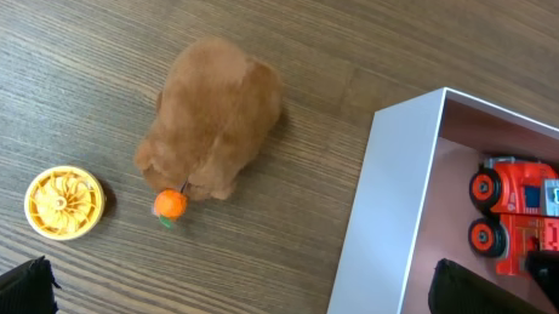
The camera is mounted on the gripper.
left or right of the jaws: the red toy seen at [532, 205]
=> Right
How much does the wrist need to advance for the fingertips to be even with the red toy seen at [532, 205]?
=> 181 mm
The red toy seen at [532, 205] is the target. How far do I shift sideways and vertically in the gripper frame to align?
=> Right: 225 mm, then down: 107 mm
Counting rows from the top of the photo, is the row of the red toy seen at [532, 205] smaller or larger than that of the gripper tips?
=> Smaller
